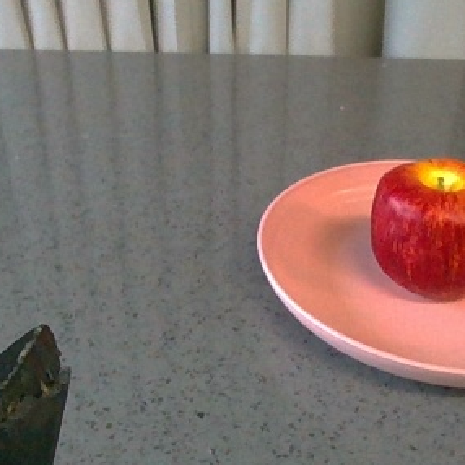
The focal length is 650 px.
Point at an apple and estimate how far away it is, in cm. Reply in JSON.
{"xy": [441, 208], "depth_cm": 31.1}
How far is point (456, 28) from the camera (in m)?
0.718
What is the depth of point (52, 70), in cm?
67.4
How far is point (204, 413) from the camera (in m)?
0.284
